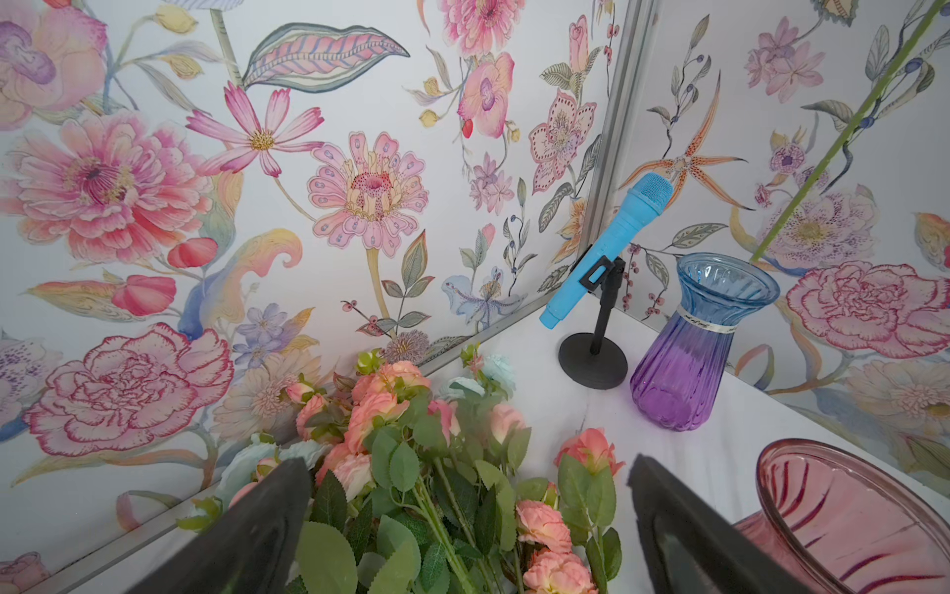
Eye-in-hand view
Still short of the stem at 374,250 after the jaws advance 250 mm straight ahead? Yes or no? yes
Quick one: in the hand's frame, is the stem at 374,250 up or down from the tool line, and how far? 65 mm down
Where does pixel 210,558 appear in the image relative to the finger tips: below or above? below
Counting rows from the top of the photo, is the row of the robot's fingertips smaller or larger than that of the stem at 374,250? larger
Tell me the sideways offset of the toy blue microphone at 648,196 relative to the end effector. 217 mm to the right
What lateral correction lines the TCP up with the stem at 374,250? 125 mm to the left
